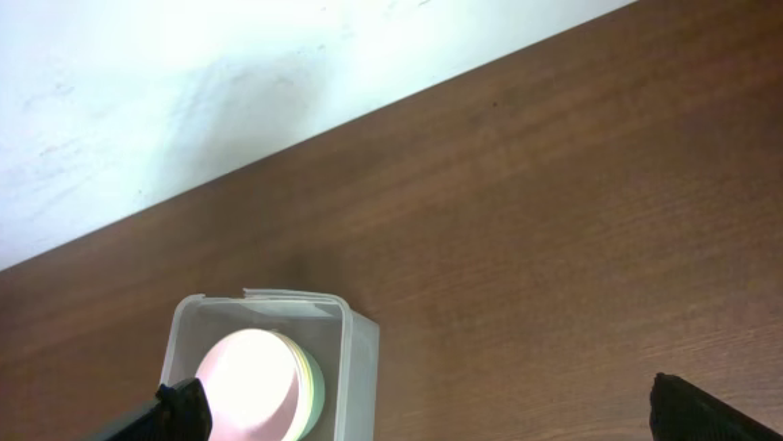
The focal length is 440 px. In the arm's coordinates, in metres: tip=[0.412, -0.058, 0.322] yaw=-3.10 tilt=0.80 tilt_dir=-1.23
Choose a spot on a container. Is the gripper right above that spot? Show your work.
Container: at (352, 353)
Where the gripper would land: (526, 396)
Error right in the picture ≈ -0.141 m
Error up in the picture ≈ 0.034 m
Picture right, in the arm's axes = (cos(yaw), sin(yaw)) = (cos(-3.10), sin(-3.10)) = (-0.999, -0.042)
Picture up, in the arm's axes = (-sin(yaw), cos(yaw)) = (0.042, -0.999)
Move = error right · picture right + error up · picture up = -0.141 · (-0.999, -0.042) + 0.034 · (0.042, -0.999) = (0.142, -0.028) m
New position = tip + move = (0.412, -0.058) + (0.142, -0.028) = (0.554, -0.086) m
Length of the move = √(0.142² + (-0.028)²) = 0.145 m
Lined up (within 0.02 m)? 0.145 ≥ 0.02, so no
